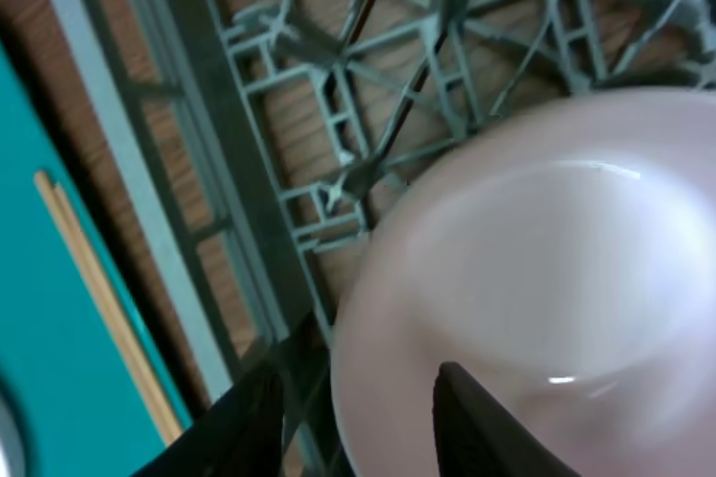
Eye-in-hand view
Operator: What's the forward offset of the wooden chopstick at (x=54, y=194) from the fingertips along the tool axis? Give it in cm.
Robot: 16.7
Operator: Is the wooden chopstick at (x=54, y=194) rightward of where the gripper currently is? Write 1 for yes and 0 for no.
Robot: 0
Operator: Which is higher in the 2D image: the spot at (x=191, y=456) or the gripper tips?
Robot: the gripper tips
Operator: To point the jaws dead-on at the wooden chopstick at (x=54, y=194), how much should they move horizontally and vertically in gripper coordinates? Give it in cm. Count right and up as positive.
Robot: [-16.8, -2.8]
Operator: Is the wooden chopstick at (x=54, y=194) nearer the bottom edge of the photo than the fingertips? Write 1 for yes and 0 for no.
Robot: 0
